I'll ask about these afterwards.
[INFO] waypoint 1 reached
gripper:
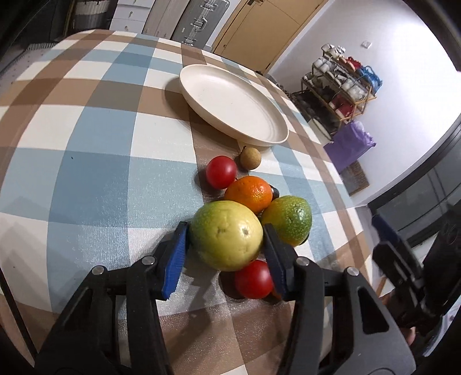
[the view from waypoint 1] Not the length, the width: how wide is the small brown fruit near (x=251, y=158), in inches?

1.0 inches

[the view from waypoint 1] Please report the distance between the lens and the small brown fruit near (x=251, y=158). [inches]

7.7 inches

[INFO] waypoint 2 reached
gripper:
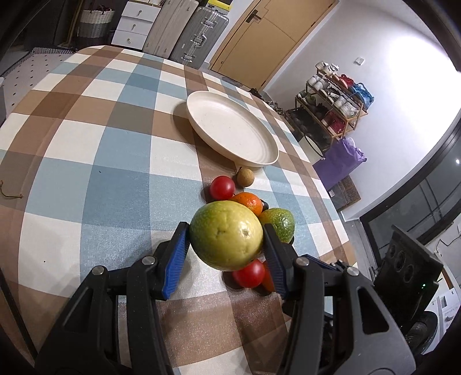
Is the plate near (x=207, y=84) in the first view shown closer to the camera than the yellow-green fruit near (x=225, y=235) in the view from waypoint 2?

nope

